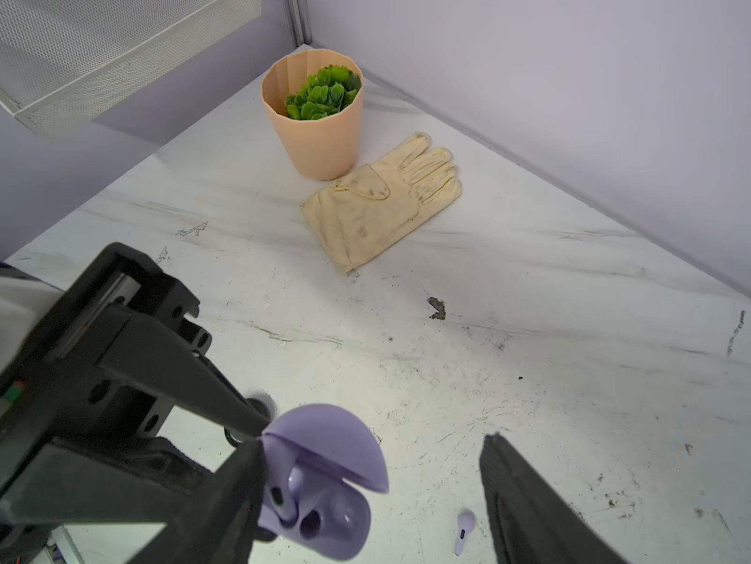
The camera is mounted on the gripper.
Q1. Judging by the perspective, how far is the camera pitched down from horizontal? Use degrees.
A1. about 66 degrees

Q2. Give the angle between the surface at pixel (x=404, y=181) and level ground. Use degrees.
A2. about 5 degrees

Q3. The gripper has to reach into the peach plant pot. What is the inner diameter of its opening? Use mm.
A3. about 128 millimeters

